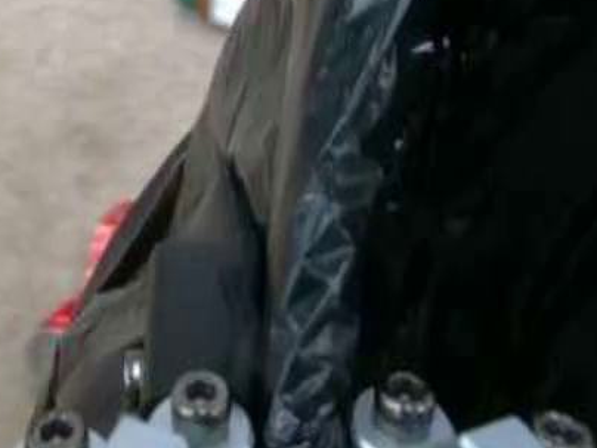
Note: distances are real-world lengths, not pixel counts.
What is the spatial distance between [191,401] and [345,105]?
39 millimetres

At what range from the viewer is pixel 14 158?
56.8 cm

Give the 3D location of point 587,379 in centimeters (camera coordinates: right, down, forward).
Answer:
(8.1, 3.3, 22.0)

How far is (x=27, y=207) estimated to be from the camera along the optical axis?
54.9 centimetres

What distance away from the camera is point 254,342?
11.2 centimetres

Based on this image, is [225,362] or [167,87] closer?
[225,362]

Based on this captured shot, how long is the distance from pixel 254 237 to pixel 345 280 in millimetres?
25

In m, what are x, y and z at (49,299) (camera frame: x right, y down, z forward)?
(-0.183, 0.042, 0.513)

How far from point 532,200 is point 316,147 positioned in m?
0.116

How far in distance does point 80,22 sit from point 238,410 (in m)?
0.618

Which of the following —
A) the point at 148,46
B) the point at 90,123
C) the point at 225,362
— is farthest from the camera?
the point at 148,46

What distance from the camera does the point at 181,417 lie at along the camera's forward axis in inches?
3.95

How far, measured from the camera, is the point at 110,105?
625 mm

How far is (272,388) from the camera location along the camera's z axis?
10.4 centimetres

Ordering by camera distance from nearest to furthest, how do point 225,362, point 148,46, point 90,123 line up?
point 225,362, point 90,123, point 148,46

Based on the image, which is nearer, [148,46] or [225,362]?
[225,362]

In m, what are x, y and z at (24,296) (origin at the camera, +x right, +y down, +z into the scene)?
(-0.201, 0.040, 0.510)

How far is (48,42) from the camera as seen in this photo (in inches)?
25.35

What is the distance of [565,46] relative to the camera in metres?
0.186

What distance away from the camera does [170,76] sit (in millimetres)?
660

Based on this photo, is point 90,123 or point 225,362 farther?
point 90,123

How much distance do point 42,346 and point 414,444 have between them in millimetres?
407

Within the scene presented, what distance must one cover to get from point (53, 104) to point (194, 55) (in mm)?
140
